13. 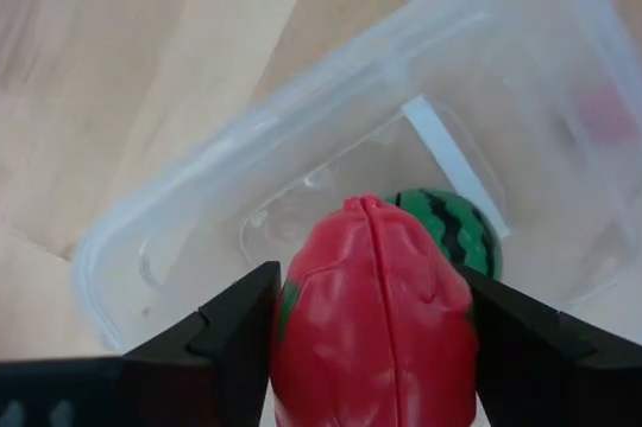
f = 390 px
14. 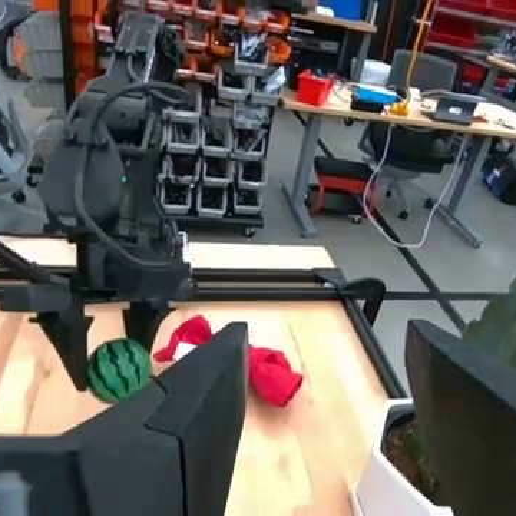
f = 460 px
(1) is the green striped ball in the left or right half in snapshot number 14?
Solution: Left.
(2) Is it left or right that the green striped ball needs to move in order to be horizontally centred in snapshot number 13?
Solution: Left.
